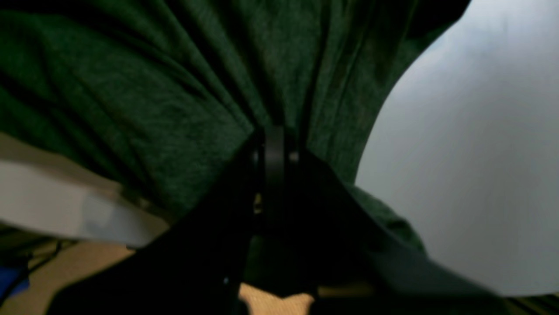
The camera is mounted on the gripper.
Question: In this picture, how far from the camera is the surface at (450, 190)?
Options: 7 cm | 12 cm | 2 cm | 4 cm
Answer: 12 cm

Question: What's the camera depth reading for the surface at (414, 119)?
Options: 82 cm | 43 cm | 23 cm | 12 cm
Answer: 12 cm

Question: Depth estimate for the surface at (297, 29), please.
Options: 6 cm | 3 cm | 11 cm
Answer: 11 cm

